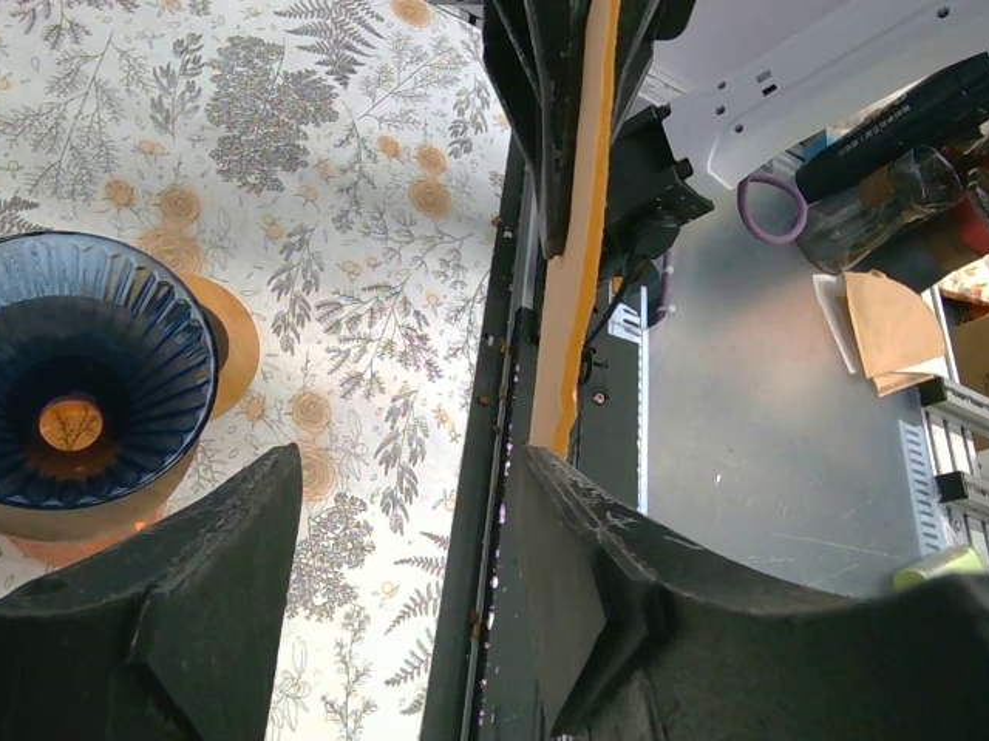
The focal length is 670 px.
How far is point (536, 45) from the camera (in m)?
0.16
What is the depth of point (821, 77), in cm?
39.1
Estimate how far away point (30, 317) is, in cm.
24.4
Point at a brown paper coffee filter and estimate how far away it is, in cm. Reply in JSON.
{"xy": [898, 331], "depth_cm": 71.2}
